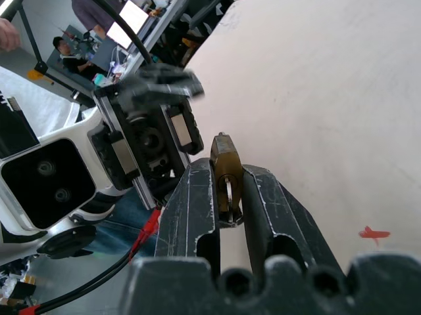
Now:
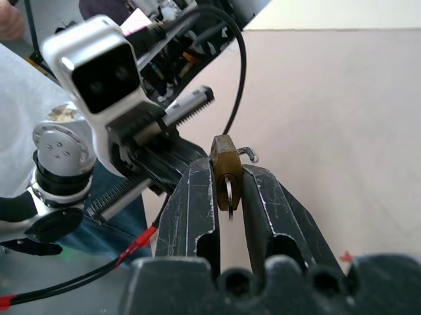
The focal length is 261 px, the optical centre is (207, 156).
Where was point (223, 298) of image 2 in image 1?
on the gripper
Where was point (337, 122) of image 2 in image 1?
[339, 82]
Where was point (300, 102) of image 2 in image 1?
[297, 67]
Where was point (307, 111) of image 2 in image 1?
[305, 76]
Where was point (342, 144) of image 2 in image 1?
[346, 105]
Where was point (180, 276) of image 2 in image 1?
on the gripper
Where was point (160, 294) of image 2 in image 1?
on the gripper
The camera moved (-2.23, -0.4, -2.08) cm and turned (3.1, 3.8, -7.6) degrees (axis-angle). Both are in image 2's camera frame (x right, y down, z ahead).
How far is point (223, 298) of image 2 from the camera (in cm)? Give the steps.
Match in image 1: it moves with the camera, so can't triangulate
Estimated depth: about 5.0 cm
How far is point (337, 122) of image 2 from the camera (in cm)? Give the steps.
Match in image 1: (339, 82)
Lens distortion: small
With the camera's turn undone = (339, 82) rotated by (-3.1, -3.8, 7.6) degrees = (324, 115)
Shift in x = 324 - 337 = -13 px
Pixels from centre = 324 - 207 = 117 px
Depth = (focal length * move right - pixels from centre * move ahead) / shift = (261 * (-2.23) - 117 * (-2.08)) / (-13) = (-582.03 - (-243.36)) / (-13) = -338.67 / (-13) = 26.1 cm
